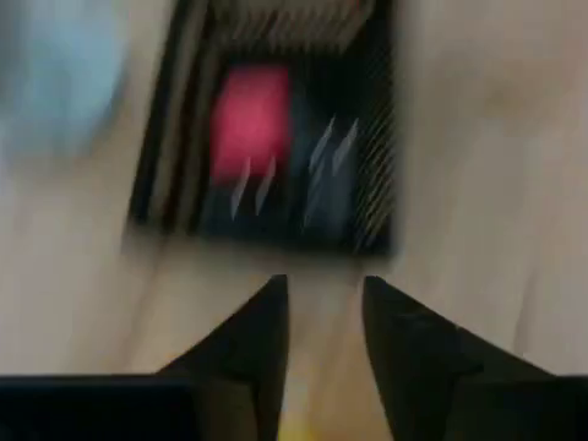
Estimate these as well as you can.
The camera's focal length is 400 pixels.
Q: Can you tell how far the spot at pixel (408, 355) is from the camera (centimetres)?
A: 7.4
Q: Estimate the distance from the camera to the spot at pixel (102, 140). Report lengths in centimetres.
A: 24.3
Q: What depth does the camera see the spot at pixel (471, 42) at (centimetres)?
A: 25.7
